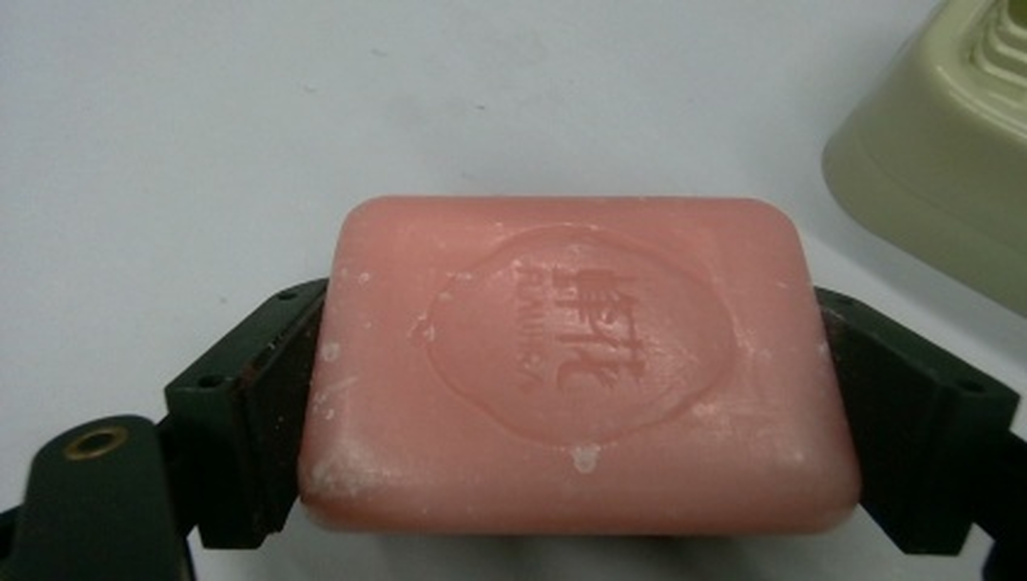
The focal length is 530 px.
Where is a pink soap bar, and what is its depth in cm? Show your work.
Position in the image: (575, 374)
Endpoints: (319, 363), (832, 368)
Apparent size = sqrt((832 - 319)**2 + (368 - 363)**2) = 513 px
Actual size ~ 7.2 cm
Distance from the camera = focal length * actual size / apparent size = 530 * 7.2 / 513 = 7.4 cm
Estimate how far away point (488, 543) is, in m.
0.093
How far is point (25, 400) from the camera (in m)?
0.105
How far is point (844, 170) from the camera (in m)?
0.119
